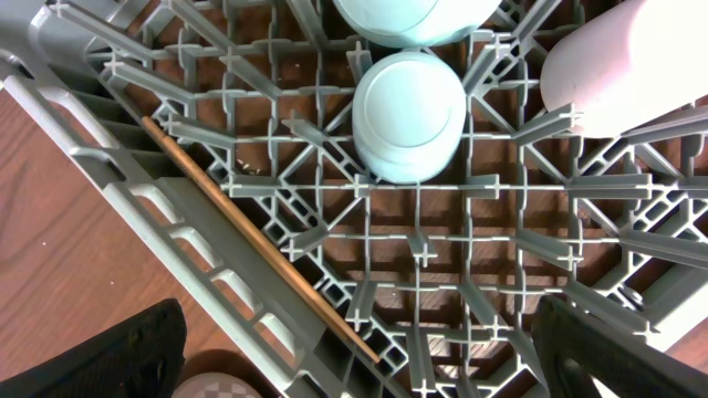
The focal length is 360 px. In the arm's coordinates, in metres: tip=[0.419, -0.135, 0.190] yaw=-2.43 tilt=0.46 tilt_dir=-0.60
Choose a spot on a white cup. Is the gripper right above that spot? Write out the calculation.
White cup: pixel (409, 112)
Spot straight below the gripper: (383, 245)
Gap right in the picture ≈ 0.018 m
Gap up in the picture ≈ 0.079 m
Picture right, in the arm's axes = (cos(yaw), sin(yaw)) = (cos(-2.43), sin(-2.43)) = (-0.757, -0.653)
Picture up, in the arm's axes = (-sin(yaw), cos(yaw)) = (0.653, -0.757)
Move = gap right × picture right + gap up × picture up = 0.018 × (-0.757, -0.653) + 0.079 × (0.653, -0.757) = (0.038, -0.072) m
Target = tip + move = (0.419, -0.135) + (0.038, -0.072) = (0.457, -0.207) m
Length of the move = √(0.038² + (-0.072)²) = 0.081 m
Lined up (within 0.02 m)? 0.081 ≥ 0.02, so no
